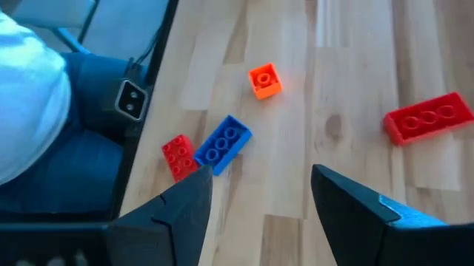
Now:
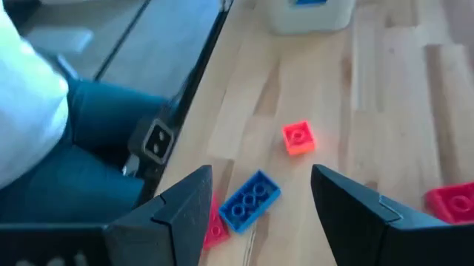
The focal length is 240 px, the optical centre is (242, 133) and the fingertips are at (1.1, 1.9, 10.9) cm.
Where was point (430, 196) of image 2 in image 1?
[387, 120]
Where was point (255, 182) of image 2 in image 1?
[226, 127]
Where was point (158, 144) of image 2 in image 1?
[132, 102]
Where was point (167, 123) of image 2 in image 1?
[139, 82]
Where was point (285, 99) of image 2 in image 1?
[253, 44]
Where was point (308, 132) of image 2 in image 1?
[274, 74]
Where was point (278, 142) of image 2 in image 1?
[248, 87]
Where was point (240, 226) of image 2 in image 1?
[215, 167]
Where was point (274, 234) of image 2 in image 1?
[248, 174]
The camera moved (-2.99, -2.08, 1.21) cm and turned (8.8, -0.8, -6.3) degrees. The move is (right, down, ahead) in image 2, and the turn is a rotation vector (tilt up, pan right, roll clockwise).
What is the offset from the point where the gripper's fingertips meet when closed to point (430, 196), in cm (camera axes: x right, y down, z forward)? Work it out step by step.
Same point in image 1: (387, 120)
Lens distortion: small
With the camera's turn undone = (387, 120) rotated by (-8.8, 0.8, 6.3) degrees = (391, 173)
Parallax in x = 391 - 430 = -39 px
Pixels from centre = 391 - 242 = 149 px
Depth = (focal length * move right - pixels from centre * move ahead) / parallax = (240 * (-2.99) - 149 * 1.21) / (-39) = (-717.6 - 180.29) / (-39) = -897.89 / (-39) = 23.0 cm
Right of the camera: about 18.3 cm
Down from the camera: about 6.1 cm
From the fingertips = (right, down, depth) - fingertips = (18.3, 6.1, 23.0) - (1.1, 1.9, 10.9) = (17.2, 4.2, 12.1) cm
Would the fingertips close on that exact spot? no
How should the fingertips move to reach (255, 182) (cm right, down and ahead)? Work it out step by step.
Same point in image 1: (226, 127)
Lens distortion: small
With the camera's turn undone = (226, 127) rotated by (-8.8, 0.8, 6.3) degrees = (228, 162)
Parallax in x = 228 - 255 = -27 px
Pixels from centre = 228 - 242 = -14 px
Depth = (focal length * move right - pixels from centre * move ahead) / parallax = (240 * (-2.99) - (-14) * 1.21) / (-27) = (-717.6 - (-16.94)) / (-27) = -700.66 / (-27) = 26.0 cm
Right of the camera = (x - centre x) * depth / focal length = (255 - 242) * 26.0 / 240 = 1.4 cm
Down from the camera = (y - centre y) * depth / focal length = (182 - 133) * 26.0 / 240 = 5.3 cm
From the fingertips = (right, down, depth) - fingertips = (1.4, 5.3, 26.0) - (1.1, 1.9, 10.9) = (0.3, 3.4, 15.1) cm
Would the fingertips close on that exact spot? no
